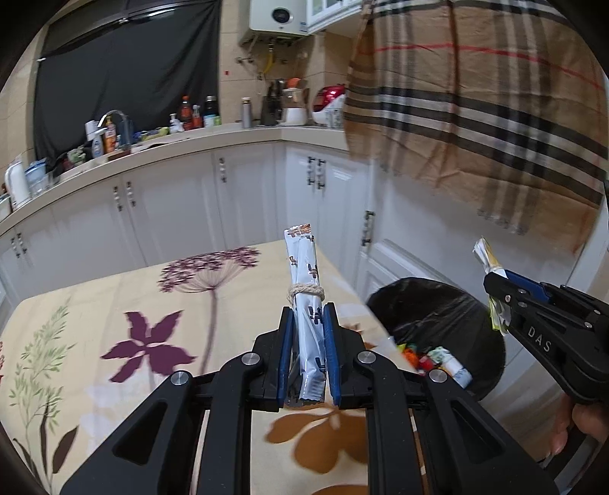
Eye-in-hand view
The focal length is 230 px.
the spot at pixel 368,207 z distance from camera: 26.5 inches
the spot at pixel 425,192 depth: 19.1 inches
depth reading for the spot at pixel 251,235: 47.5 inches
